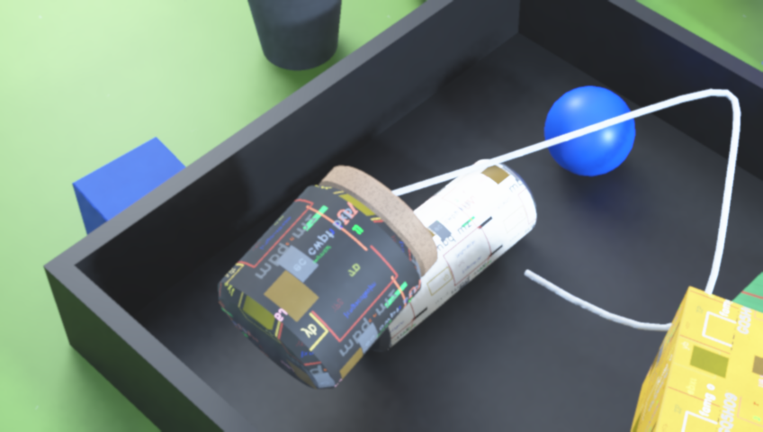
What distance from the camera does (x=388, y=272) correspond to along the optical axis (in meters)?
0.71

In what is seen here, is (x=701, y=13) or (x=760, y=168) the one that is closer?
(x=760, y=168)

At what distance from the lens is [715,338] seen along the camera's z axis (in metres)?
0.69

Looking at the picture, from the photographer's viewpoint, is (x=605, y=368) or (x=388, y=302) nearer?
(x=388, y=302)

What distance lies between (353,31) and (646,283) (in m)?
0.30

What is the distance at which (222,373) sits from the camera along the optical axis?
809mm

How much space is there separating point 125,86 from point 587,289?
0.36 m

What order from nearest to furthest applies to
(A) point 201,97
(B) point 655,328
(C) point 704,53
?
1. (B) point 655,328
2. (C) point 704,53
3. (A) point 201,97

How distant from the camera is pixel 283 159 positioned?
866 millimetres

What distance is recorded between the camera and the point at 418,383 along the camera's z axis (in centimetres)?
80.0

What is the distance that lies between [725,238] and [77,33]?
48.1cm

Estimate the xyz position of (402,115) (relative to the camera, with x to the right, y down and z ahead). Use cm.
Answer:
(1.4, -6.8, 94.1)

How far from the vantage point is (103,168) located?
84.4 cm

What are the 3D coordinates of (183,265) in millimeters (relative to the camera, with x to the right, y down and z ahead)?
(-121, 30, 848)

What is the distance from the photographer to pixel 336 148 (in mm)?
903

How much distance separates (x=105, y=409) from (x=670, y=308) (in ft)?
1.10

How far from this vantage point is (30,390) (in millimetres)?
809
